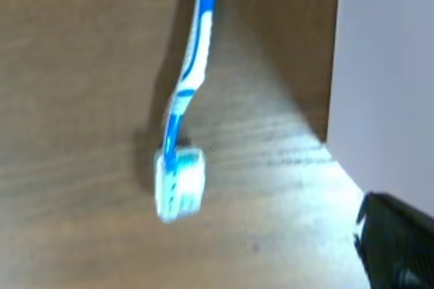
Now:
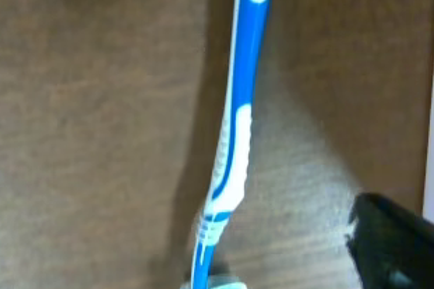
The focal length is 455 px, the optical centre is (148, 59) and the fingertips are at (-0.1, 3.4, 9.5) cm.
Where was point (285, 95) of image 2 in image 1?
[236, 13]
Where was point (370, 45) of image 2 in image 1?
out of view
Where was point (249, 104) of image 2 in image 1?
[210, 11]
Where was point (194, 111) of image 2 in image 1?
[173, 19]
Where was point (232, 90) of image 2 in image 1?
[199, 1]
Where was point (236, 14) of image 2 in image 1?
out of view
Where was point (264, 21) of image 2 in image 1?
out of view
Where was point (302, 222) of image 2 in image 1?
[244, 110]
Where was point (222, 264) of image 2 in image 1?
[186, 138]
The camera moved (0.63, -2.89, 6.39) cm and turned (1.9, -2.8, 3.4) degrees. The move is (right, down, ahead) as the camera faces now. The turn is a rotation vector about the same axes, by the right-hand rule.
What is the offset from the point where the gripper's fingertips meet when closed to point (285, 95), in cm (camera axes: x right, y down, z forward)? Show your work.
In image 1: (236, 13)
Lens distortion: small
Without the rotation = (236, 13) rotated by (-1.9, 2.8, -3.4) degrees = (257, 22)
Shift in y = 22 - 95 = -73 px
Pixels from centre = 22 - 59 = -37 px
Depth = (focal length · move down - pixels from centre · move ahead) / shift = (455 · (-2.89) - (-37) · 6.39) / (-73) = (-1314.95 - (-236.43)) / (-73) = -1078.52 / (-73) = 14.8 cm
Right of the camera = (x - centre x) · depth / focal length = (285 - 148) · 14.8 / 455 = 4.5 cm
Down from the camera = (y - centre y) · depth / focal length = (95 - 59) · 14.8 / 455 = 1.2 cm
From the fingertips = (right, down, depth) - fingertips = (4.5, 1.2, 14.8) - (-0.1, 3.4, 9.5) = (4.6, -2.2, 5.3) cm
Between the fingers? no
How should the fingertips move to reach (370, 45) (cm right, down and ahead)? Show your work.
In image 1: out of view, so can't triangulate
Depth ≈ 14.2 cm
Right of the camera = (x - centre x) · depth / focal length = (370 - 148) · 14.2 / 455 = 6.9 cm
Down from the camera = (y - centre y) · depth / focal length = (45 - 59) · 14.2 / 455 = -0.4 cm
From the fingertips = (right, down, depth) - fingertips = (6.9, -0.4, 14.2) - (-0.1, 3.4, 9.5) = (7.0, -3.8, 4.7) cm
Between the fingers? no
